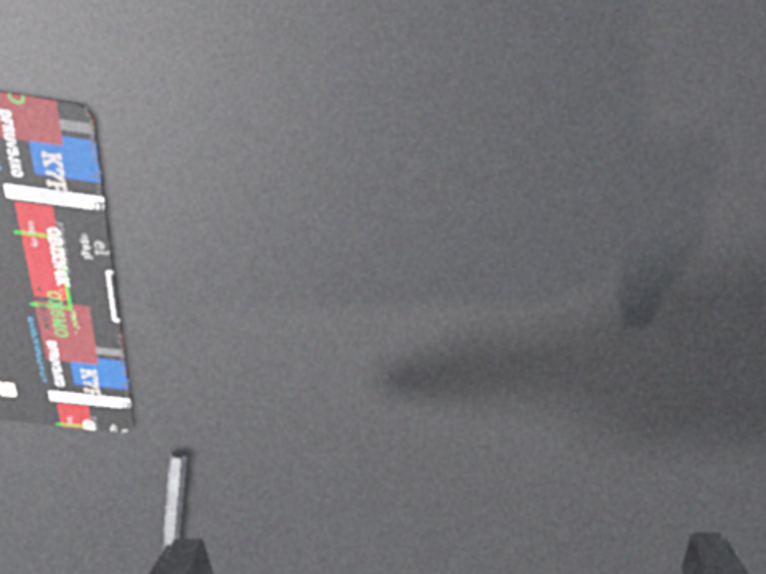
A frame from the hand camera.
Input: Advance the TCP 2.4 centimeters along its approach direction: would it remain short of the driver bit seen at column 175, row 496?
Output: yes
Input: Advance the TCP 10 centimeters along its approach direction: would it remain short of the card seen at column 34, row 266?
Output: no
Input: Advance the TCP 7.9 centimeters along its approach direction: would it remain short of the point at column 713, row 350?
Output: no
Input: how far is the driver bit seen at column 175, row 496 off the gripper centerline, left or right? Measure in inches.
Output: left: 3.0 inches
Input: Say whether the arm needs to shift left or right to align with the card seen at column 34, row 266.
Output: left
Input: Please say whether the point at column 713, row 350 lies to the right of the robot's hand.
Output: yes
